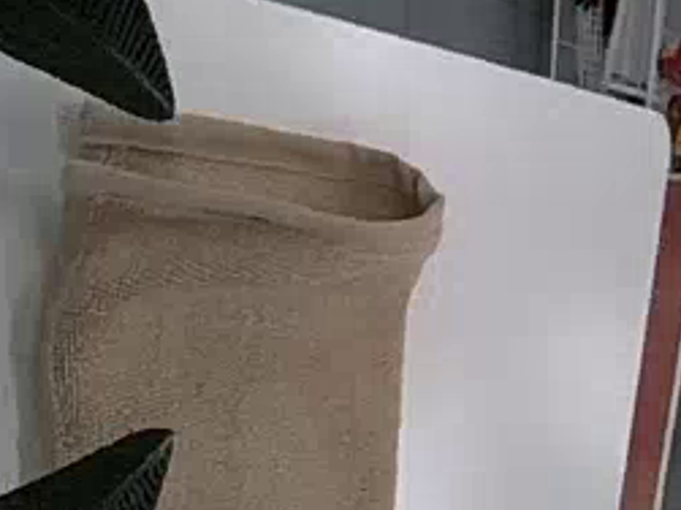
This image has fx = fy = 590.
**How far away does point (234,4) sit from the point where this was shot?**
About 23.3 cm.

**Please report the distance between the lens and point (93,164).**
About 20.9 cm.

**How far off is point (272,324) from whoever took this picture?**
About 26.2 cm.

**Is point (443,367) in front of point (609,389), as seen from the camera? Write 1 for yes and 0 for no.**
1

